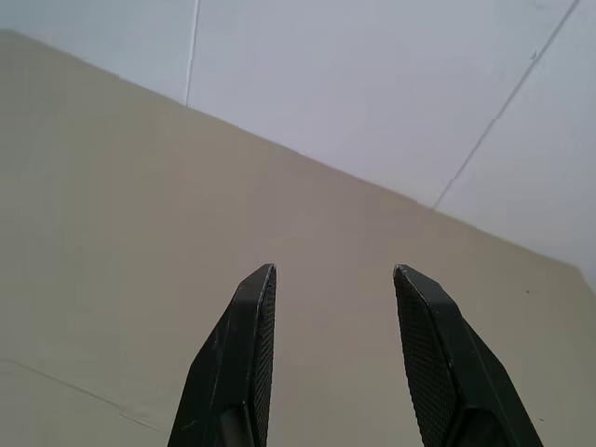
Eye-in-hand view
Question: depth of the surface at (503, 122)
[inches] Digits only.
Answer: 18.9

Question: depth of the surface at (462, 173)
[inches] Digits only.
Answer: 20.6

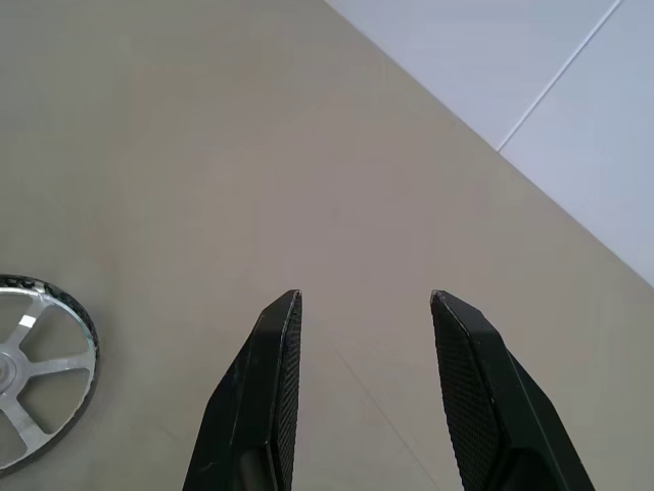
Question: depth of the surface at (602, 74)
[inches] Digits only.
Answer: 15.6

Question: depth of the surface at (551, 97)
[inches] Digits only.
Answer: 17.0

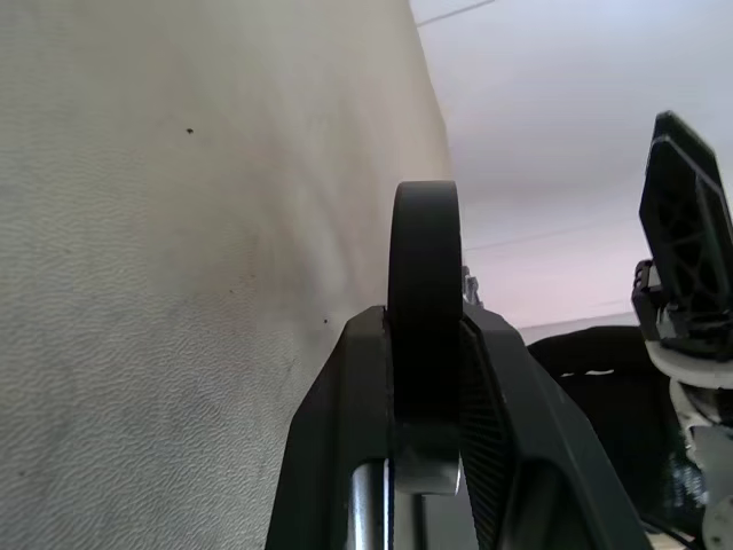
Question: depth of the surface at (678, 362)
[inches] Digits only.
Answer: 8.0

Question: depth of the surface at (314, 319)
[inches] Digits only.
Answer: 6.2

